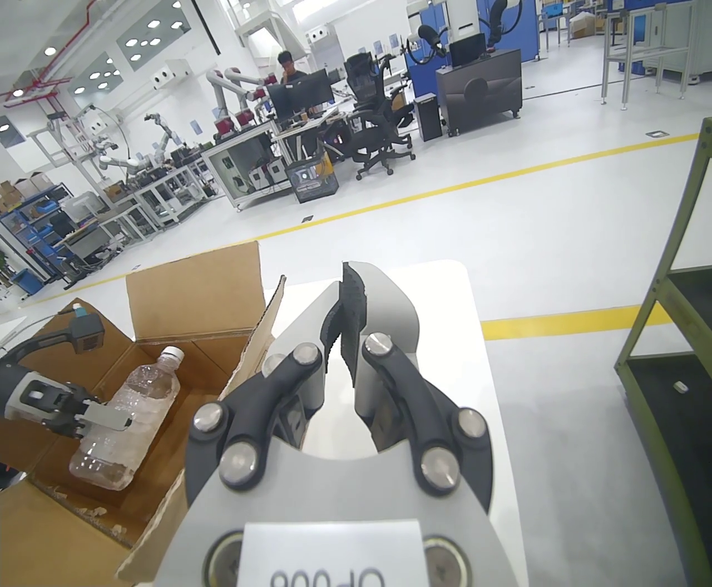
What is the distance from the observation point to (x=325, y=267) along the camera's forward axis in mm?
1935

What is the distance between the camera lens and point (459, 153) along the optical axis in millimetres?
2677

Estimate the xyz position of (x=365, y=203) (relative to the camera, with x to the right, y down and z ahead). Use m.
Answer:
(0.211, -0.794, 2.524)

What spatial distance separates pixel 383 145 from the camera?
2.909 m

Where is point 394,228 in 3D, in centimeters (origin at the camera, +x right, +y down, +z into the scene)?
(38.6, -43.8, 200.9)

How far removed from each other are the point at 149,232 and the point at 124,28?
4.076 m

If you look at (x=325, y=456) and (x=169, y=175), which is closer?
(x=325, y=456)

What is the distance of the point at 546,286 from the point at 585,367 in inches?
16.49

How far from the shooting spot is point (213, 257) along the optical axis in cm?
38.9

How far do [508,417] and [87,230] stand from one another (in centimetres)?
570.6

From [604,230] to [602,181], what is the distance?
22.88 inches

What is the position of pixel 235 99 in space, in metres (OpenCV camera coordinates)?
(-1.551, -2.721, 3.757)

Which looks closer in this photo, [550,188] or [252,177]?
[550,188]

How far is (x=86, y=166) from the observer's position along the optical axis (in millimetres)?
4655

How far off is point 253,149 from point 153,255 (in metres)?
2.005

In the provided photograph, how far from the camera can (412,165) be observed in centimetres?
286.5

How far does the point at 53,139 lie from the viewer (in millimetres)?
4466

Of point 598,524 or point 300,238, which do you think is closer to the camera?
point 598,524

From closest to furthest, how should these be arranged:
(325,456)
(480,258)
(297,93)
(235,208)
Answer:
(325,456), (480,258), (297,93), (235,208)

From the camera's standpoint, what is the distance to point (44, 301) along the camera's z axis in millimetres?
3924

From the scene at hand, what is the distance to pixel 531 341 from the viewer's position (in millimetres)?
1017

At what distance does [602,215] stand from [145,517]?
6.956 ft

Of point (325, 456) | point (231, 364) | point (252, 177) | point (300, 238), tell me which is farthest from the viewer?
point (252, 177)
